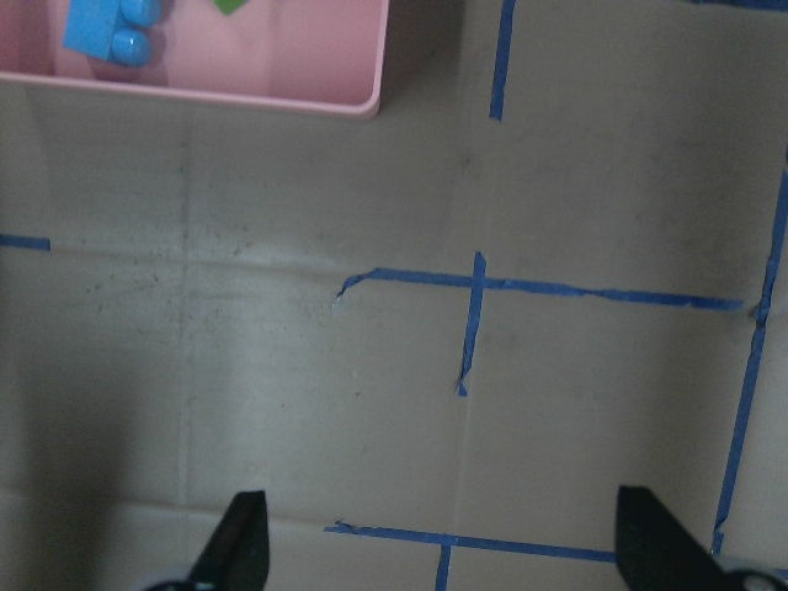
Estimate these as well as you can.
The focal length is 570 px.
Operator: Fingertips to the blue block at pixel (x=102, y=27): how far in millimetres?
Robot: About 444 mm.
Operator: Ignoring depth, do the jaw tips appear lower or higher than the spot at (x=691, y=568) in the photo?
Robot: Higher.
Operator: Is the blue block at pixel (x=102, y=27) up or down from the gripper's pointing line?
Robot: Up.
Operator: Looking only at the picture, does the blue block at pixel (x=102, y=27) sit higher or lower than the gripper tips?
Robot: Higher.
